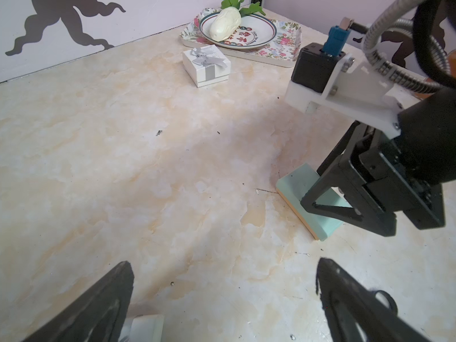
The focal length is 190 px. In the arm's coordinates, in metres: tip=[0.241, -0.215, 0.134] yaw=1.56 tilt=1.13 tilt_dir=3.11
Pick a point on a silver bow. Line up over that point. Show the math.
Silver bow: pixel (205, 61)
Where the gripper would land: (218, 296)
Error right in the picture ~ -0.031 m
Error up in the picture ~ 0.352 m
Picture right, in the arm's axes = (cos(yaw), sin(yaw)) = (cos(1.56), sin(1.56)) = (0.011, 1.000)
Picture up, in the arm's axes = (-sin(yaw), cos(yaw)) = (-1.000, 0.011)
Move = error right * picture right + error up * picture up = -0.031 * (0.011, 1.000) + 0.352 * (-1.000, 0.011) = (-0.352, -0.027) m
Target = tip + move = (0.241, -0.215) + (-0.352, -0.027) = (-0.111, -0.242) m
Length of the move = sqrt((-0.352)**2 + (-0.027)**2) = 0.353 m
Lined up before moving (within 0.02 m)? 0.353 >= 0.02, so no
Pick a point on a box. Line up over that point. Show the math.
Box: pixel (297, 189)
Where the gripper would land: (218, 296)
Error right in the picture ~ 0.096 m
Error up in the picture ~ 0.103 m
Picture right, in the arm's axes = (cos(yaw), sin(yaw)) = (cos(1.56), sin(1.56)) = (0.011, 1.000)
Picture up, in the arm's axes = (-sin(yaw), cos(yaw)) = (-1.000, 0.011)
Move = error right * picture right + error up * picture up = 0.096 * (0.011, 1.000) + 0.103 * (-1.000, 0.011) = (-0.102, 0.097) m
Target = tip + move = (0.241, -0.215) + (-0.102, 0.097) = (0.139, -0.118) m
Length of the move = sqrt((-0.102)**2 + 0.097**2) = 0.141 m
Lined up before moving (within 0.02 m)? 0.141 >= 0.02, so no
